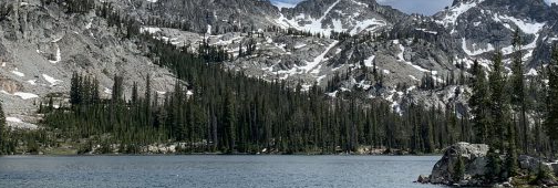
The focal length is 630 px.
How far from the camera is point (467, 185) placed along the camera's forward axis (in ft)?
240

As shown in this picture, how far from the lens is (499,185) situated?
70838 millimetres

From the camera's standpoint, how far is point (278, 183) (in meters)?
77.1

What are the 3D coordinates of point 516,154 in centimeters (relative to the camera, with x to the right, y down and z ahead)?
(2732, 697, 7540)

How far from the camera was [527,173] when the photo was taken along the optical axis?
234 feet

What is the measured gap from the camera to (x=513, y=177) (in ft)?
236

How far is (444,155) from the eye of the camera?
8159cm

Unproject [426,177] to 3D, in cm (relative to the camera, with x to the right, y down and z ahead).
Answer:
(1861, 1060, 8183)

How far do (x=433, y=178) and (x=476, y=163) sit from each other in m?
5.88

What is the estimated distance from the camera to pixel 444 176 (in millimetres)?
77587

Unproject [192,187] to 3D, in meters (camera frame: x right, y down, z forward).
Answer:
(-9.62, 10.28, 68.71)

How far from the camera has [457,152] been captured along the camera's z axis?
257ft

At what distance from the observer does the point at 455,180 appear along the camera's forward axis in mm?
75518
